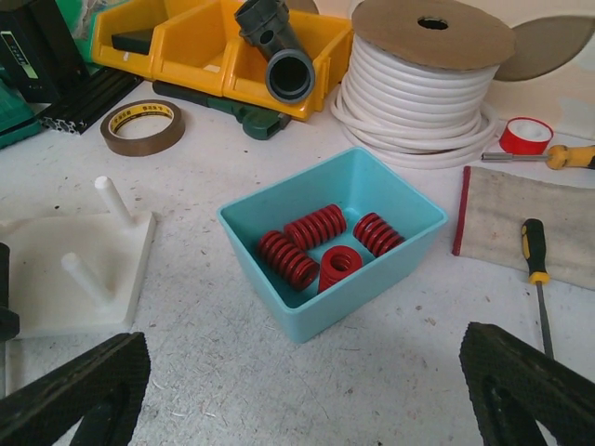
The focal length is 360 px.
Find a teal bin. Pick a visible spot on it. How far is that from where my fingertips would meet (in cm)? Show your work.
Where the fingertips would meet: pixel (298, 346), depth: about 9.6 cm
Teal bin: pixel (351, 180), depth: about 34.5 cm
Forward = object depth - fingertip depth = 34.5 - 9.6 = 24.9 cm
Right of the fingertips: about 5.3 cm
Down from the fingertips: about -7.2 cm
Straight-line distance = sqrt(forward^2 + right^2 + down^2) = sqrt(24.9^2 + 5.3^2 + (-7.2)^2) = 26.5 cm
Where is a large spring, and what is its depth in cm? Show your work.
Location: (288, 260)
Opposite edges: (263, 236), (312, 282)
Size in pixels = sqrt((312 - 263)^2 + (282 - 236)^2) = 67 px
Physical size: about 5.6 cm
Depth = focal length * physical size / size in pixels = 360 * 5.6 / 67 = 30.1 cm
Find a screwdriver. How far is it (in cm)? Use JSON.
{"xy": [534, 236], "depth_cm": 30.7}
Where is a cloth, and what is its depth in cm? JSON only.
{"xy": [498, 200], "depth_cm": 35.8}
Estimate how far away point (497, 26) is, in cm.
39.1
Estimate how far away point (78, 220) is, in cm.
36.3
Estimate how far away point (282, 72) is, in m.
0.422
